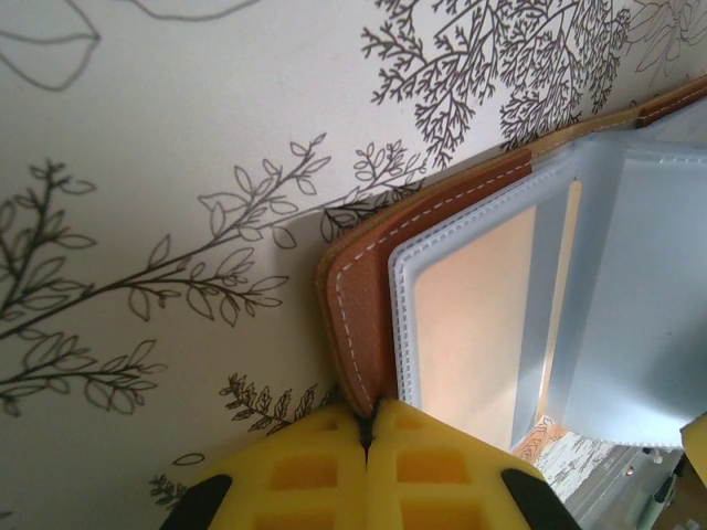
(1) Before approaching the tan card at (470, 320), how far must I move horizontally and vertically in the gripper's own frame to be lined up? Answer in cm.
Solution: 2.2 centimeters right; 2.2 centimeters up
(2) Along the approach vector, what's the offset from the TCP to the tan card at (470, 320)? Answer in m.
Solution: Approx. 0.007 meters
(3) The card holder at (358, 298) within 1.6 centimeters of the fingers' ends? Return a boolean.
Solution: False
